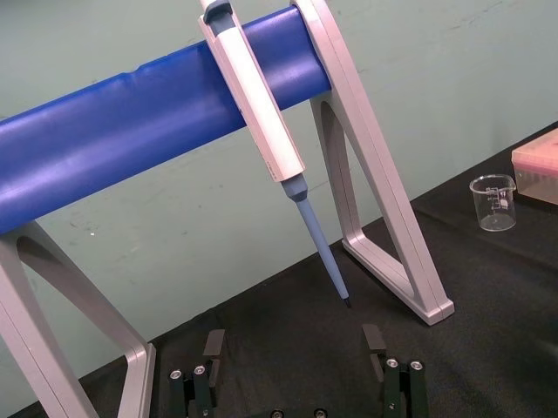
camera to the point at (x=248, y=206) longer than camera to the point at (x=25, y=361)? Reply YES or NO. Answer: YES
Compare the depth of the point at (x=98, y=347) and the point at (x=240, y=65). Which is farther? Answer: The point at (x=98, y=347)
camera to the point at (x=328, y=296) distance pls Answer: 34.8 centimeters
